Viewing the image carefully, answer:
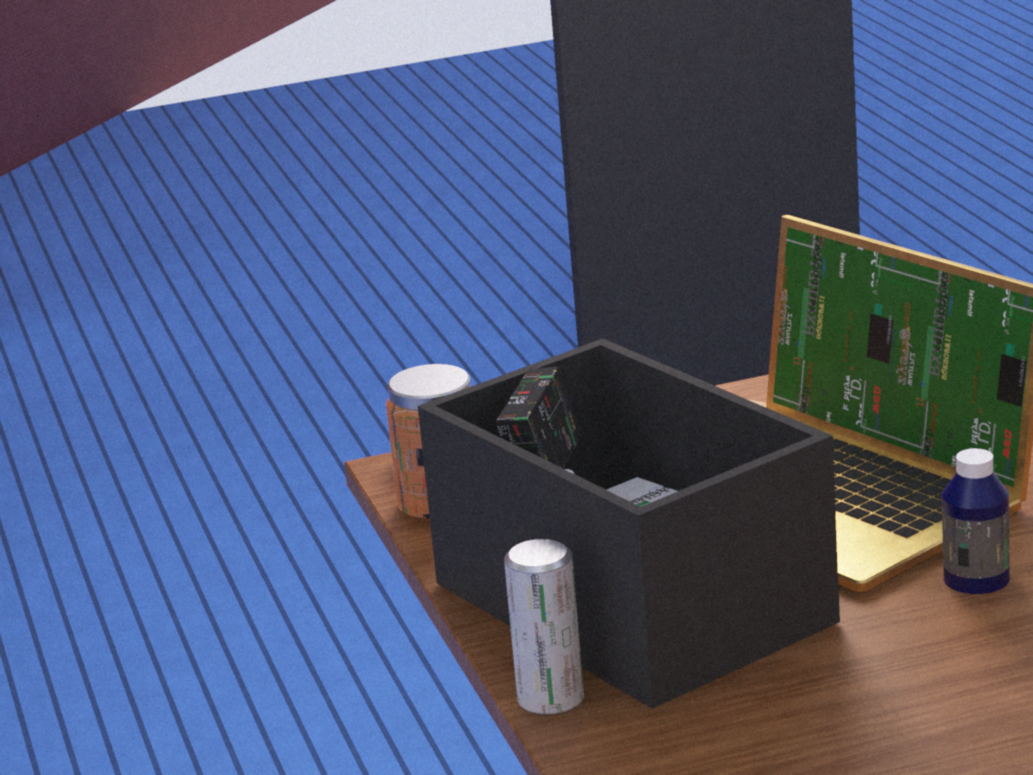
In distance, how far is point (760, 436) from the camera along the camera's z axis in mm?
2186

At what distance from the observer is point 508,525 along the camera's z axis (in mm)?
2185

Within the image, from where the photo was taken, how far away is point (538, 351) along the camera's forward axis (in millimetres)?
5074

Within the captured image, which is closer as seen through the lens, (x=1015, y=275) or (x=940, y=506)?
(x=940, y=506)

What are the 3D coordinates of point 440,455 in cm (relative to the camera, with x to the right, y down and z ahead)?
(-6.4, 5.7, 224.2)

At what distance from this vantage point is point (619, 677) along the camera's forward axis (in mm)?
2114

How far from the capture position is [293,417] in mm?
4884

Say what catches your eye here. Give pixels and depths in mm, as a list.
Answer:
- laptop (899, 383): 2433 mm
- can (544, 627): 2059 mm

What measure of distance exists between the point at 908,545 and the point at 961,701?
0.243m

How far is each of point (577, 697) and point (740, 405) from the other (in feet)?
0.940

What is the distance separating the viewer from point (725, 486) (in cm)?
206.8

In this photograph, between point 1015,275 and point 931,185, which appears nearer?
point 1015,275

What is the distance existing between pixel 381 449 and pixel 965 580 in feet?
8.453

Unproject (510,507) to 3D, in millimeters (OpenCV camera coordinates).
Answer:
(-5, 99, 2173)

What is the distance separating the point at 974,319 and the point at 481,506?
48.6cm

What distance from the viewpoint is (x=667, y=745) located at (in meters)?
2.040

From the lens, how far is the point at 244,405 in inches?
195.09

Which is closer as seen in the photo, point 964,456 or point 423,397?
point 964,456
